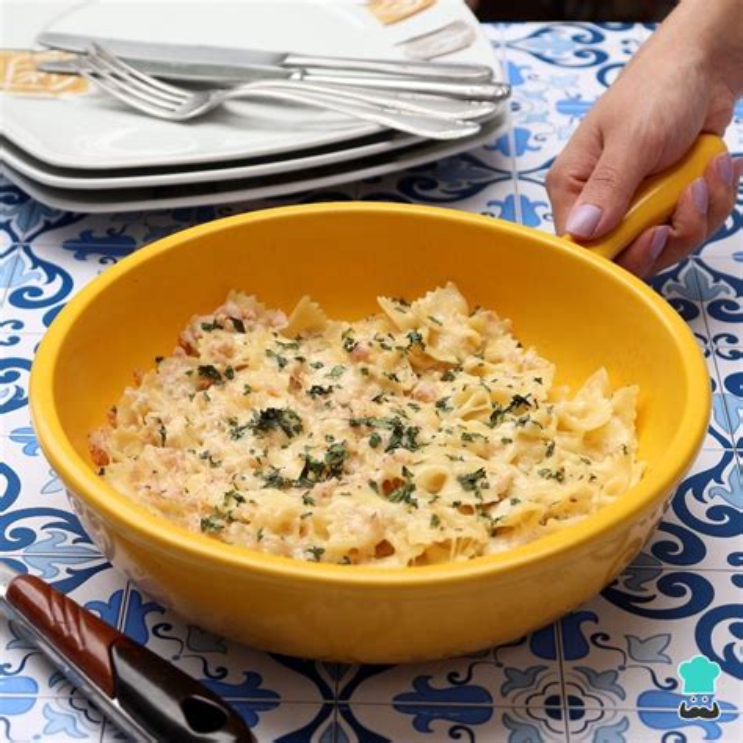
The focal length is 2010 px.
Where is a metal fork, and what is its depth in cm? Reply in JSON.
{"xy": [293, 91], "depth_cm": 93.4}
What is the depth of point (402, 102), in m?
0.925
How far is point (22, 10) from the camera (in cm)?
104.5
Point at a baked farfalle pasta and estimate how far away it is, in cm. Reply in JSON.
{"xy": [369, 434], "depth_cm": 73.5}
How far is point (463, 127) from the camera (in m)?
0.917
